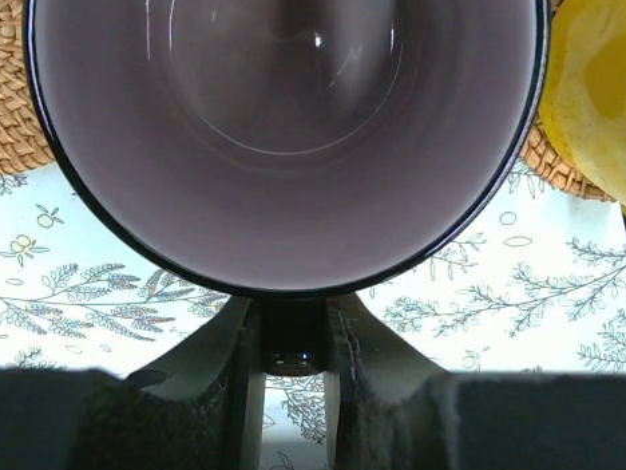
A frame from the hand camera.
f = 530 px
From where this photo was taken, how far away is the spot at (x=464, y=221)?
9.8cm
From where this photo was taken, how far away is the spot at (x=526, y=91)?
9.1cm
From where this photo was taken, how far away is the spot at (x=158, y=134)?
12.1cm
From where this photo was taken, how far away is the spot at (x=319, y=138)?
14.6cm
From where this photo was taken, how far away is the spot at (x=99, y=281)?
20.6cm
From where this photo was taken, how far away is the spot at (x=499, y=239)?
20.8cm
